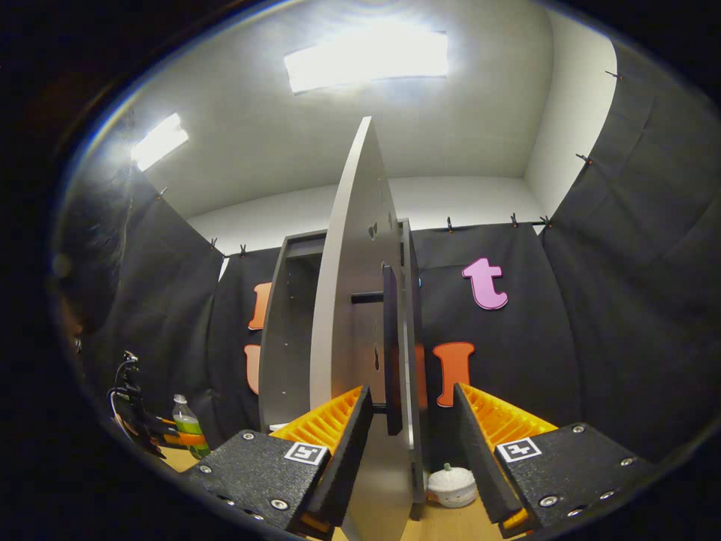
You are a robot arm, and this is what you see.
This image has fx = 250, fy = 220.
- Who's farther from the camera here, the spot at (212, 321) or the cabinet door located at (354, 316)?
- The spot at (212, 321) is more distant.
